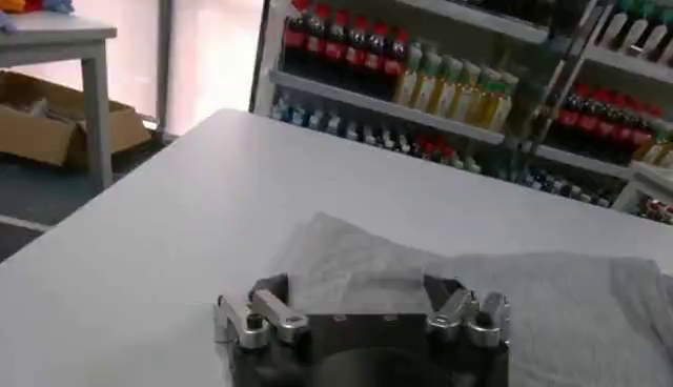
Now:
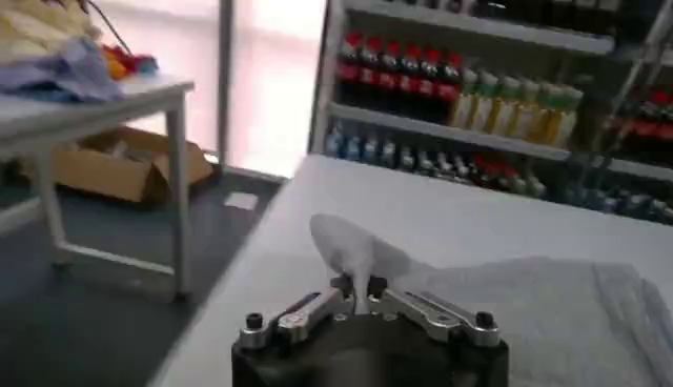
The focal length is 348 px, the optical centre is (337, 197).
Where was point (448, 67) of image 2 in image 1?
[395, 43]
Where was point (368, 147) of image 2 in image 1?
[313, 120]
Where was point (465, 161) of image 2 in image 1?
[408, 139]
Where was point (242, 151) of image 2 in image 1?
[184, 120]
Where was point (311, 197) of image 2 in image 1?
[218, 148]
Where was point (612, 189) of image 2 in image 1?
[539, 174]
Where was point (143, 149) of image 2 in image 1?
[68, 109]
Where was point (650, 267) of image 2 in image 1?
[544, 231]
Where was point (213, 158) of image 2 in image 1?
[153, 125]
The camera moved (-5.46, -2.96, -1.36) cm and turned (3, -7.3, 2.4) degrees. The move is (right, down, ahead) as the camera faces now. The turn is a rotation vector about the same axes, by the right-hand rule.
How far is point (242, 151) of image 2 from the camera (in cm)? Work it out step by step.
Same point in image 1: (184, 120)
Lens distortion: small
Without the rotation = (184, 120) rotated by (-3, 7.3, -2.4) degrees = (233, 147)
Parallax in x = 233 − 242 = -9 px, too small to triangulate
Depth by eye ≈ 210.5 cm
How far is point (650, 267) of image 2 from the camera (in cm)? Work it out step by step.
Same point in image 1: (544, 231)
Lens distortion: small
Without the rotation = (544, 231) rotated by (-3, 7.3, -2.4) degrees = (613, 243)
Parallax in x = 613 − 650 = -37 px
Pixels from centre = 613 − 337 = 276 px
Depth = (focal length × move right − pixels from centre × move ahead) ÷ parallax = (348 × (-5.46) − 276 × (-1.36)) ÷ (-37) = (-1900.08 − (-375.36)) ÷ (-37) = -1524.72 ÷ (-37) = 41.2 cm
